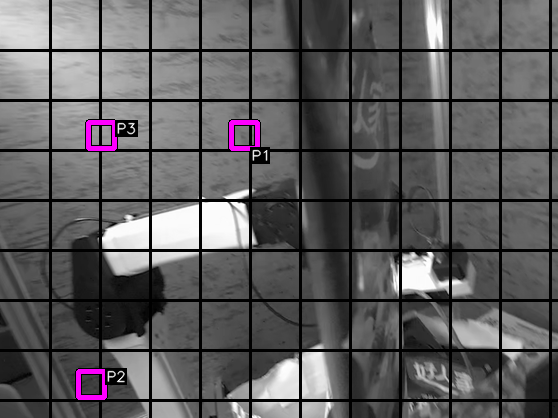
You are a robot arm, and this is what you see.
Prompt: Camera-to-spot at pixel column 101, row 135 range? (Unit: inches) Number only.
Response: 29.2

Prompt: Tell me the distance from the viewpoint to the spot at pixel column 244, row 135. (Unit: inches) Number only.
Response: 31.1

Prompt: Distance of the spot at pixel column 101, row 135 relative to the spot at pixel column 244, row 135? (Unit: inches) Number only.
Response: 10.5

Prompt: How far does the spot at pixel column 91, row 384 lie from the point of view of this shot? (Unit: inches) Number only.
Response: 31.8

